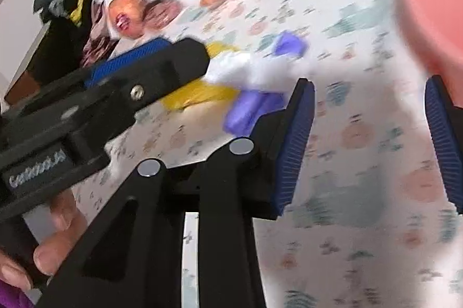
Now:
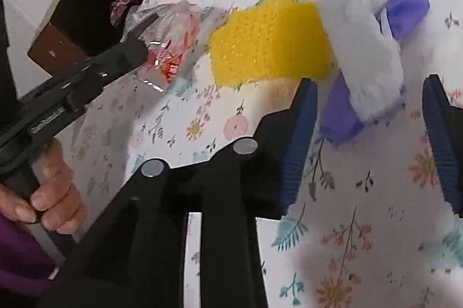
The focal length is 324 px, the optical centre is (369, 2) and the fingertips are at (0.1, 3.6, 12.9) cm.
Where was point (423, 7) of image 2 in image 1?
[298, 47]
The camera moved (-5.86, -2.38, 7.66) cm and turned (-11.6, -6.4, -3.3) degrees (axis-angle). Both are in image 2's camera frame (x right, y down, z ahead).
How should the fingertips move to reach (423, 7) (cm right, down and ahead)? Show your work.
Same point in image 1: (298, 47)
Lens distortion: small
Without the rotation = (298, 47) rotated by (11.6, 6.4, 3.3) degrees = (335, -22)
Parallax in x = 335 − 423 = -88 px
Pixels from centre = 335 − 369 = -34 px
Depth = (focal length × move right − pixels from centre × move ahead) ÷ parallax = (324 × (-5.86) − (-34) × 7.66) ÷ (-88) = (-1898.64 − (-260.44)) ÷ (-88) = -1638.2 ÷ (-88) = 18.6 cm
Right of the camera = (x − centre x) × depth ÷ focal length = (423 − 369) × 18.6 ÷ 324 = 3.1 cm
Down from the camera = (y − centre y) × depth ÷ focal length = (7 − 2) × 18.6 ÷ 324 = 0.3 cm
From the fingertips = (right, down, depth) − fingertips = (3.1, 0.3, 18.6) − (0.1, 3.6, 12.9) = (3.0, -3.3, 5.7) cm
If I closed now, would that point be between the fingertips? no
